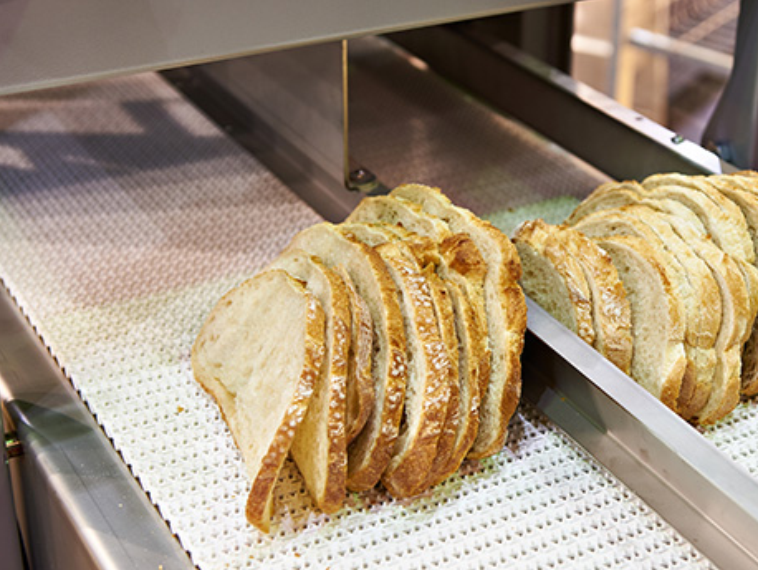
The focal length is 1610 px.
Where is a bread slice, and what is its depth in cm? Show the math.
Pixel: (462, 299)
Edge pixels: (419, 206), (462, 461)
Size in the image = sqrt((462 - 419)^2 + (461 - 206)^2) = 259 px
Actual size ≈ 12.6 cm
Distance = focal length * actual size / size in the image = 1610 * 12.6 / 259 = 78.3 cm
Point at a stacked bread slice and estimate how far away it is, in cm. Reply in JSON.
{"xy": [712, 285], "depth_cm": 80.8}
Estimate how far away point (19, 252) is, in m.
0.928
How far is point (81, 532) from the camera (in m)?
0.731
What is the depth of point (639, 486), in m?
0.763
